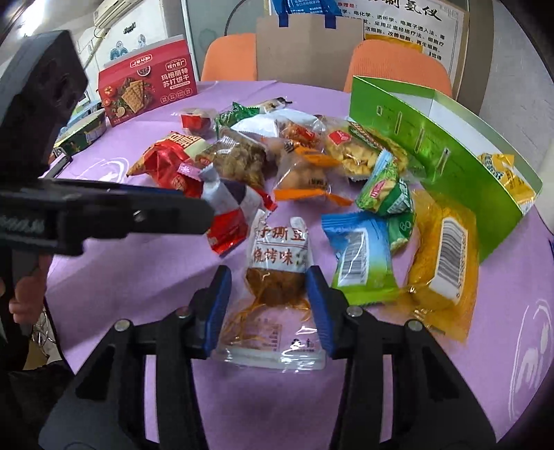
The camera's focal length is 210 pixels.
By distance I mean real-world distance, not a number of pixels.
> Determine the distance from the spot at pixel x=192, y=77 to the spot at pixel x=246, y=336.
0.508 meters
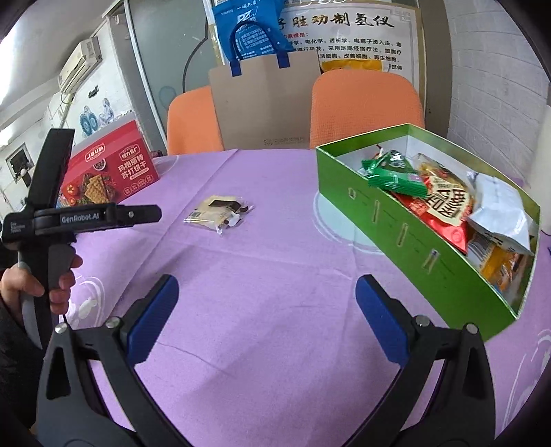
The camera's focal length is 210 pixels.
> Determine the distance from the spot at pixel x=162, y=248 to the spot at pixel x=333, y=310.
0.224 meters
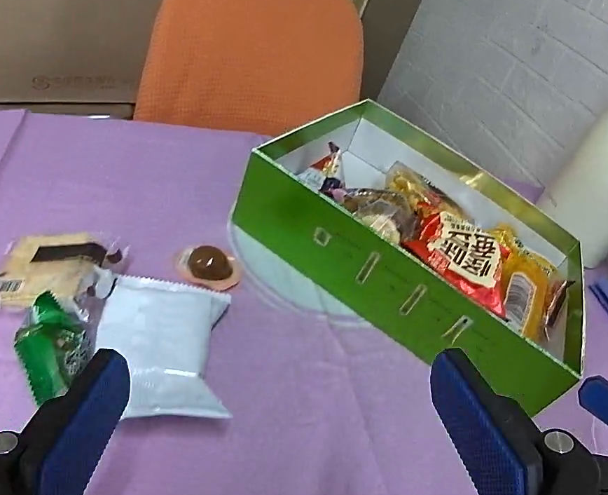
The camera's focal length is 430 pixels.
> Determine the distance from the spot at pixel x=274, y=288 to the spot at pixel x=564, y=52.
0.653 meters
